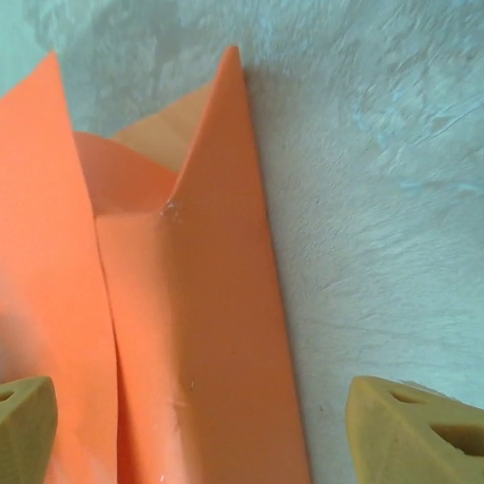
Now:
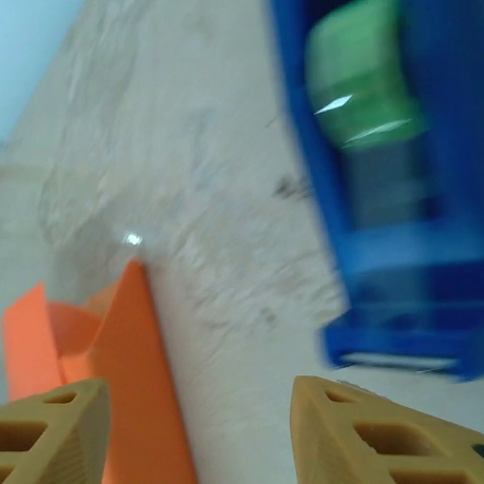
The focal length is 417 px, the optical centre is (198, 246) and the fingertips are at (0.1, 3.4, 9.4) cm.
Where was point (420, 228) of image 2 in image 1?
out of view
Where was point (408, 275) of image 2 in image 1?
out of view
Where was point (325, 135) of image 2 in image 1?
out of view
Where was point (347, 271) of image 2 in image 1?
out of view
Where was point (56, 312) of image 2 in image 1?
[76, 135]
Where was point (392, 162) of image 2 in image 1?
out of view
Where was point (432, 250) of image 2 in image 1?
out of view
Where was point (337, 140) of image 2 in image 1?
out of view
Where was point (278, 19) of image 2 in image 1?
out of view
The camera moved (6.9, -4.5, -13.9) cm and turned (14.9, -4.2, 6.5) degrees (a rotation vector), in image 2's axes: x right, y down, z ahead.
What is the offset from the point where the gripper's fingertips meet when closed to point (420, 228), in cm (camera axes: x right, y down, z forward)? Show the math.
In image 1: out of view, so can't triangulate
Depth ~ 12.3 cm
Right of the camera = (x - centre x) * depth / focal length = (420 - 198) * 12.3 / 417 = 6.5 cm
Down from the camera = (y - centre y) * depth / focal length = (228 - 246) * 12.3 / 417 = -0.5 cm
From the fingertips = (right, down, depth) - fingertips = (6.5, -0.5, 12.3) - (0.1, 3.4, 9.4) = (6.4, -3.9, 2.9) cm
Would the fingertips close on that exact spot? no
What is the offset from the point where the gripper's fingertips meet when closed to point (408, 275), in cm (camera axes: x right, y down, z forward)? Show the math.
In image 1: out of view, so can't triangulate
Depth ~ 13.0 cm
Right of the camera = (x - centre x) * depth / focal length = (408 - 198) * 13.0 / 417 = 6.5 cm
Down from the camera = (y - centre y) * depth / focal length = (275 - 246) * 13.0 / 417 = 0.9 cm
From the fingertips = (right, down, depth) - fingertips = (6.5, 0.9, 13.0) - (0.1, 3.4, 9.4) = (6.4, -2.5, 3.6) cm
Would the fingertips close on that exact spot? no
